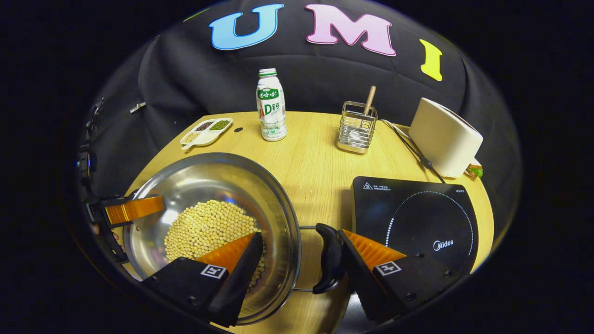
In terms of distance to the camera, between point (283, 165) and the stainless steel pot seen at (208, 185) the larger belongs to point (283, 165).
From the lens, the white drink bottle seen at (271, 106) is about 29.2cm away.
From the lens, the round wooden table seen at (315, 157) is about 31.4cm away.
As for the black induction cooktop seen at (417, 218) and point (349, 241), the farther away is the black induction cooktop seen at (417, 218).
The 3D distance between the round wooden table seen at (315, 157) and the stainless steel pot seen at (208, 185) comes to 21.9cm.
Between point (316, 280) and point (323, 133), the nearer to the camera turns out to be point (316, 280).
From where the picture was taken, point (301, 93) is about 54.2cm away.
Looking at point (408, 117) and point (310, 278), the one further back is point (408, 117).
